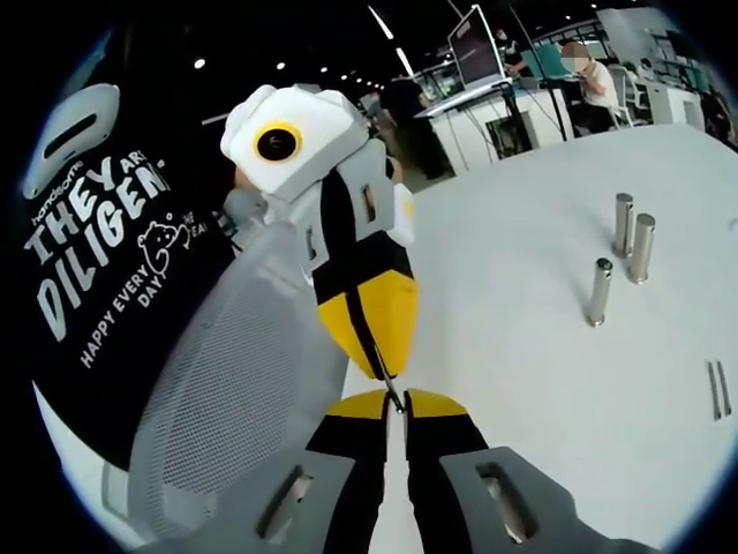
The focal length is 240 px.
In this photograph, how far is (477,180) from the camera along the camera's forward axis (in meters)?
0.45

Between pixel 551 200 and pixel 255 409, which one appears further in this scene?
pixel 551 200

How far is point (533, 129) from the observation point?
4.706 ft

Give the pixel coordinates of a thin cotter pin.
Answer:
(392, 391)

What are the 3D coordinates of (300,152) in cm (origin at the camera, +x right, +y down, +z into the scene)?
(-4.6, -7.2, 11.7)

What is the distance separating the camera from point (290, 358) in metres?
0.29

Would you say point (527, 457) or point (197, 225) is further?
point (197, 225)

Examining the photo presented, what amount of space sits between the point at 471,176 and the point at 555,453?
1.692 ft

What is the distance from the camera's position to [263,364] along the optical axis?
25.7 cm

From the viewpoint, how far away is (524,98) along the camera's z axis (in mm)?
1256

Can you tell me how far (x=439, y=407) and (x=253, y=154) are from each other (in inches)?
6.09

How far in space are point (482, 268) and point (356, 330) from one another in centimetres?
20.2

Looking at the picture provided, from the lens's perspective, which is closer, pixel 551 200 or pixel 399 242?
pixel 399 242

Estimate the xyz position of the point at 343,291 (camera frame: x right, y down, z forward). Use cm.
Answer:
(-2.0, 0.4, 12.3)

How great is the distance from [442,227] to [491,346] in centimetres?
23.4

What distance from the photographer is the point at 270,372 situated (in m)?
0.26

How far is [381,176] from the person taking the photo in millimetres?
124

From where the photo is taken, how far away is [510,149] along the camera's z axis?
6.406ft
